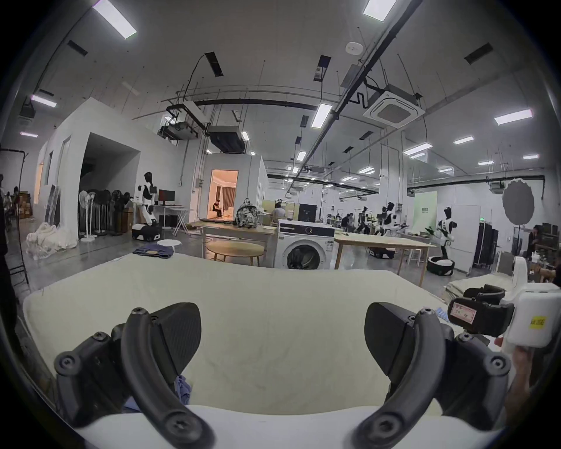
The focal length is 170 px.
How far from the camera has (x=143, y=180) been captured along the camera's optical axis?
377.5 cm

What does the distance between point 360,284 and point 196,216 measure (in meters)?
6.569

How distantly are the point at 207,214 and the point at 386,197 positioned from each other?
7.420 meters

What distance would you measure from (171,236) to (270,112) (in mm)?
6338

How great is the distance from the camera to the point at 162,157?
14.837ft

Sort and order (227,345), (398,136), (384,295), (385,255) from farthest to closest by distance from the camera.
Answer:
(398,136) > (385,255) > (384,295) > (227,345)

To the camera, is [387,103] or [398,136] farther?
[398,136]

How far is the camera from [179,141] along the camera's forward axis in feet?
17.530

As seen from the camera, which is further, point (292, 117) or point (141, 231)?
point (292, 117)

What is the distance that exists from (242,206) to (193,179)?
16.179 feet

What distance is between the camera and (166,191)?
457.7 cm

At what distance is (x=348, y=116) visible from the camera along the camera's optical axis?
5.677 m

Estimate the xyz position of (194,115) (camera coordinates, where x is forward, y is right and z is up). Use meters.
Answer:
(3.554, -2.387, 3.035)

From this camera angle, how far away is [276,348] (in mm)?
413

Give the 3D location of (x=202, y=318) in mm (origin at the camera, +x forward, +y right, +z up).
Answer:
(489, -278, -330)

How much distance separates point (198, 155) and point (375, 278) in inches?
263.96

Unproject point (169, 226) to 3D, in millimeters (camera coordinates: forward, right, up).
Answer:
(4745, -3689, -56)

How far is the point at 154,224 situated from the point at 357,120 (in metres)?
8.145

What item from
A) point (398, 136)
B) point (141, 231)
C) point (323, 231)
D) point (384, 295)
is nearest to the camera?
point (384, 295)

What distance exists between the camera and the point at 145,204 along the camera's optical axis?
9.570 feet

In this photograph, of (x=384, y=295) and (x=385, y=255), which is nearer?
(x=384, y=295)

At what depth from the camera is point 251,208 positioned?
1872 mm

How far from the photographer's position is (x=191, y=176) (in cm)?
555.3
